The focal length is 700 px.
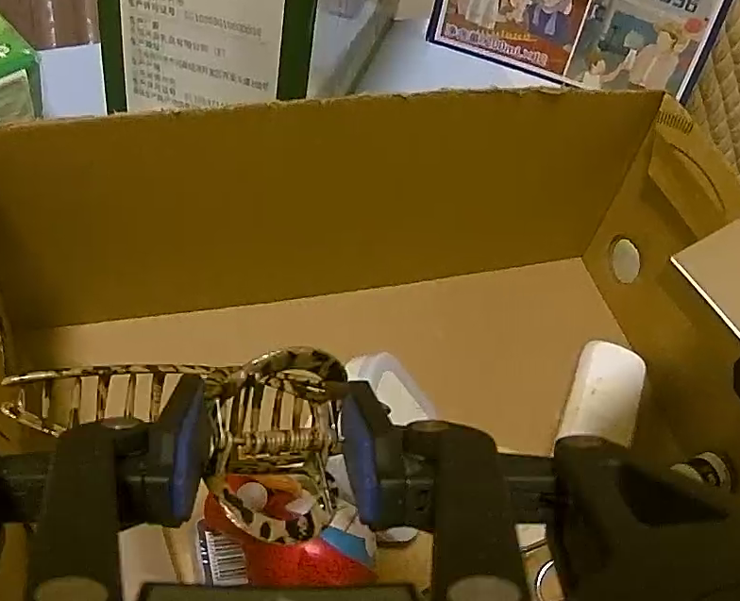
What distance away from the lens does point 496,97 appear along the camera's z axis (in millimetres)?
291

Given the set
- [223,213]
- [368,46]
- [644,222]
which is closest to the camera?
[223,213]

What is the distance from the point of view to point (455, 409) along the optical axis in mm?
344

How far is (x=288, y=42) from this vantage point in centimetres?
32.4

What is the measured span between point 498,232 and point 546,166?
48 millimetres

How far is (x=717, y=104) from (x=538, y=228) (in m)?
0.500

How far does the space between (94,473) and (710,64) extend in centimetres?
77.4

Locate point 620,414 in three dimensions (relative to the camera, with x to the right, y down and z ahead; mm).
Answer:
(128, 60, 342)

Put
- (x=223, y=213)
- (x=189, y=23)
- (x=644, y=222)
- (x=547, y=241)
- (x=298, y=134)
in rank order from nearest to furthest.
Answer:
(x=298, y=134) < (x=223, y=213) < (x=189, y=23) < (x=644, y=222) < (x=547, y=241)

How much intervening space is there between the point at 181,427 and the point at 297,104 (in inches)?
6.93

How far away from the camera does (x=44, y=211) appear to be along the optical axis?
0.262 meters

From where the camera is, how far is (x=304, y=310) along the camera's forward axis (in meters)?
0.361

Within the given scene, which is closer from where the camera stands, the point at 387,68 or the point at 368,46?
the point at 368,46

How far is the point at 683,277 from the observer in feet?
0.618

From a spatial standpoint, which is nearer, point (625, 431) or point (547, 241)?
point (625, 431)

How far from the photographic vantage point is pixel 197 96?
0.362 metres

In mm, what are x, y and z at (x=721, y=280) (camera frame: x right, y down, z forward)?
(104, -3, 190)

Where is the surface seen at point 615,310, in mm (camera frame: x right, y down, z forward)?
(144, 8, 397)

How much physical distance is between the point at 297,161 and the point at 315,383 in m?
0.164

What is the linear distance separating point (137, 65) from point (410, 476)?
0.325 meters

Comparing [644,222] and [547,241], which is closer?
[644,222]

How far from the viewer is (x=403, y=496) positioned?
0.340ft

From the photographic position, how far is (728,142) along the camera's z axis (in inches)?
30.76
